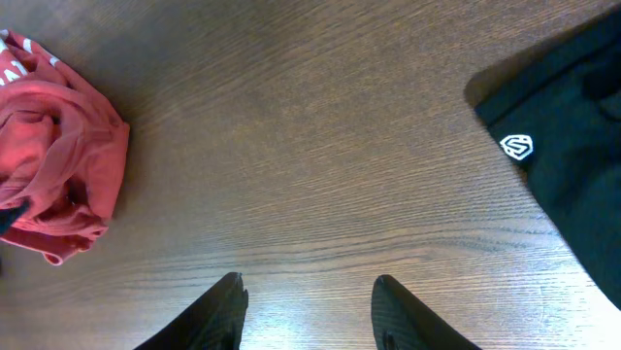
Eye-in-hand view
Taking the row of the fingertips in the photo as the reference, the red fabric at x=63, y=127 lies above it.
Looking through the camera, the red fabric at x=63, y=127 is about 30 cm away.
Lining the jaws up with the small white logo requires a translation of 12 cm right and 1 cm up.
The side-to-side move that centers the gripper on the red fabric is 24 cm left.
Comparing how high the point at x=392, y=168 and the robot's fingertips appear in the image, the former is higher.
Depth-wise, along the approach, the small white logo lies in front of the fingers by 11 cm.
